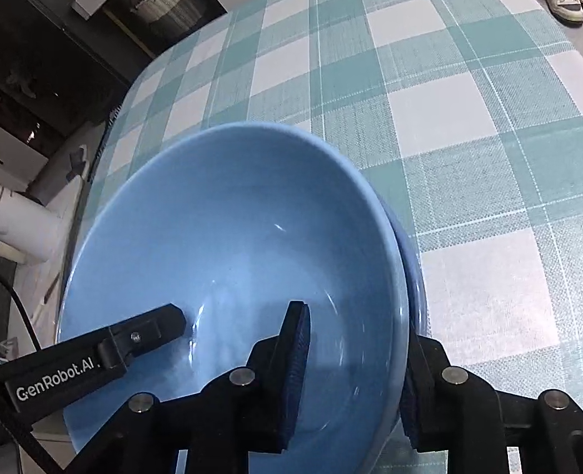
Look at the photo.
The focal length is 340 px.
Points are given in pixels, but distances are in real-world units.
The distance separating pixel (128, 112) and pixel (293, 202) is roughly 0.543 metres.
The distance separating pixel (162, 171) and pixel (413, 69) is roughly 0.232 metres.
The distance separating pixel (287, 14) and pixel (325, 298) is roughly 0.426 metres.
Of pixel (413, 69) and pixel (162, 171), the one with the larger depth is pixel (413, 69).
